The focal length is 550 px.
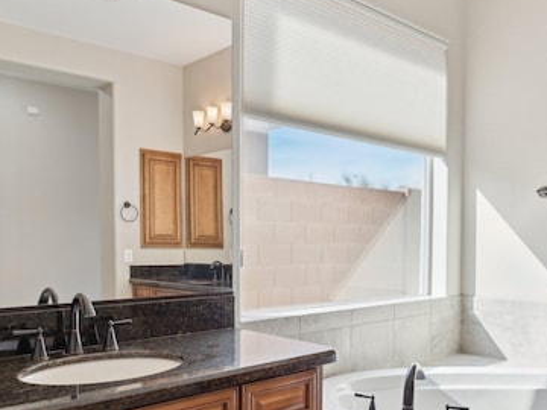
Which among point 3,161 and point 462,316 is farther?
point 462,316

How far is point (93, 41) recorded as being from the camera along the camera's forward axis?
1.82 meters

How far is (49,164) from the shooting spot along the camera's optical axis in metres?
1.71

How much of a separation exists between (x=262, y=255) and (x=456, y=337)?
1319mm

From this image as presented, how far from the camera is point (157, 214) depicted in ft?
6.37

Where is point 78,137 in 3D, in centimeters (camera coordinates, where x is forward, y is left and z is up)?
(177, 60, 21)

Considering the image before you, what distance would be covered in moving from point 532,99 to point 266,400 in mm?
2252

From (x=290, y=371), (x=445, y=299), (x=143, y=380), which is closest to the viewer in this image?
(x=143, y=380)

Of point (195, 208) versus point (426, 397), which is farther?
point (426, 397)

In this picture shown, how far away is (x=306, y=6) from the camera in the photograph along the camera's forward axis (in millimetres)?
2438

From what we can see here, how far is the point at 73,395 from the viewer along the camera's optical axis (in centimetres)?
115

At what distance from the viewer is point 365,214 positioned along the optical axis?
308cm

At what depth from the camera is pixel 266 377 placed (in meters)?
1.44

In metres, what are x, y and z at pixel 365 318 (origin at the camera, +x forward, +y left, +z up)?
(2.59, -0.44, -0.54)

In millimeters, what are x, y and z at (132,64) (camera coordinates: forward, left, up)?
(1916, 469, 471)

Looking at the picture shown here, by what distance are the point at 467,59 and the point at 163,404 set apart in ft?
8.83

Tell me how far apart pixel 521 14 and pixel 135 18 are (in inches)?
83.0

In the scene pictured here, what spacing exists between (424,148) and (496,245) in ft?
2.22

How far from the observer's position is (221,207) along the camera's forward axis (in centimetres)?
207

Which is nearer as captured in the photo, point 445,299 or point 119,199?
point 119,199

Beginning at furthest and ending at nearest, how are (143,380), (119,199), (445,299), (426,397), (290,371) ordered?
(445,299), (426,397), (119,199), (290,371), (143,380)

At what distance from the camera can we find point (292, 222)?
2776 mm

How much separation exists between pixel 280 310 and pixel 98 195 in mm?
1010
